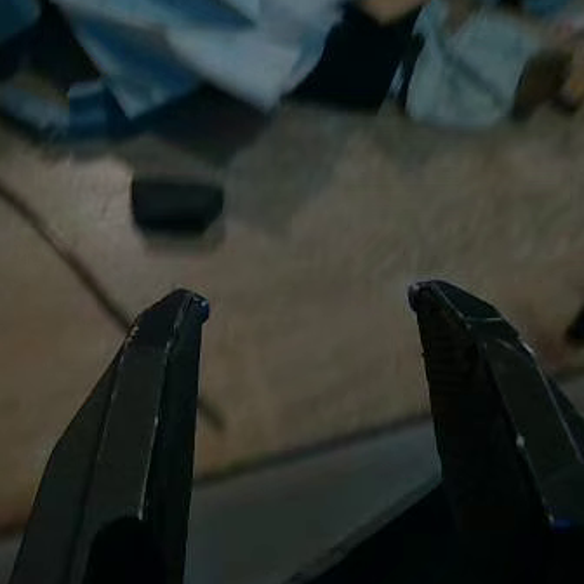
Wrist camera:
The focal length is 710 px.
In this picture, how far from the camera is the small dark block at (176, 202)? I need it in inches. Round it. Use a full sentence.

Looking through the camera, the small dark block at (176, 202) is about 10 in away.

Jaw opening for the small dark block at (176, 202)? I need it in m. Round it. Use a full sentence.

Edge to edge, the small dark block at (176, 202) spans 0.02 m.

